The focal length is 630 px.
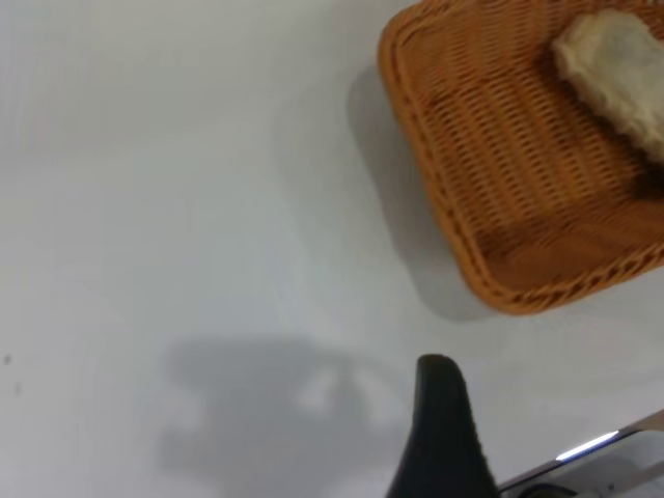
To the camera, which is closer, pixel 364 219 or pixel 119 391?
pixel 119 391

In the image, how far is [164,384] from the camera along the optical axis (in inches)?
16.99

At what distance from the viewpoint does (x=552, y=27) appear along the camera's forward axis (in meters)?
0.464

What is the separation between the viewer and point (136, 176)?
450 mm

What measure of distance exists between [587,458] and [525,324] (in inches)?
26.02

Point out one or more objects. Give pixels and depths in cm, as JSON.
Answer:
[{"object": "basket", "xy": [415, 136], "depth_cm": 37.4}, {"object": "bread", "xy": [612, 53], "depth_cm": 44.4}]

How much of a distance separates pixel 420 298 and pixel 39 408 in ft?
0.876

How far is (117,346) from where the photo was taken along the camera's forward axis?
432 mm

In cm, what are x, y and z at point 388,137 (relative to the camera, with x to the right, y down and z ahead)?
(3.6, -8.9, 47.4)

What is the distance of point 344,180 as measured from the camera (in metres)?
0.466

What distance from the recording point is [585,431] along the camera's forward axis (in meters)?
0.457

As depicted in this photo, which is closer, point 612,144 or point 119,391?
point 119,391

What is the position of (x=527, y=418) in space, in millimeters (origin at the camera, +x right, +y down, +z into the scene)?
(133, 115, 453)

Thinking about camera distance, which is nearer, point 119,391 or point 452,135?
point 119,391

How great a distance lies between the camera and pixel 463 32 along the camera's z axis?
0.426 m

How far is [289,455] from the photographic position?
43.2 centimetres

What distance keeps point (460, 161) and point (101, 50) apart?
10.64 inches

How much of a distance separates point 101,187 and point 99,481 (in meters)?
0.198
